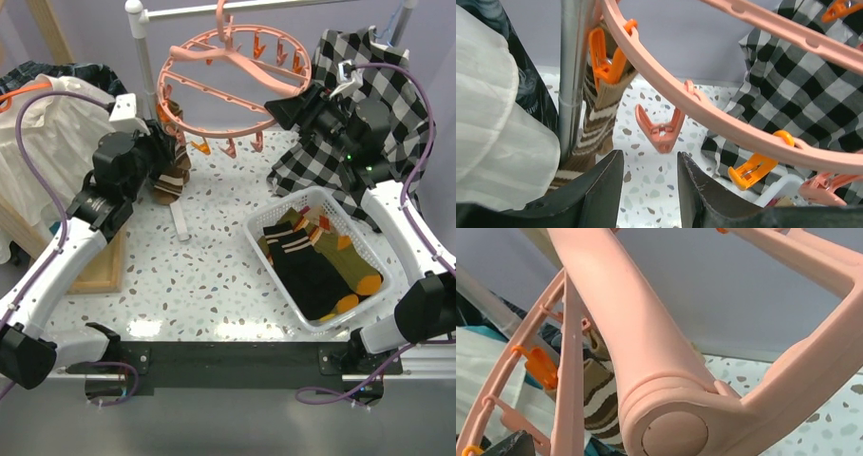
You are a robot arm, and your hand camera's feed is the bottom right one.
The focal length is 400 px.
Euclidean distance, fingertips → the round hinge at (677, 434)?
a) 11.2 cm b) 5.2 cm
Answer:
b
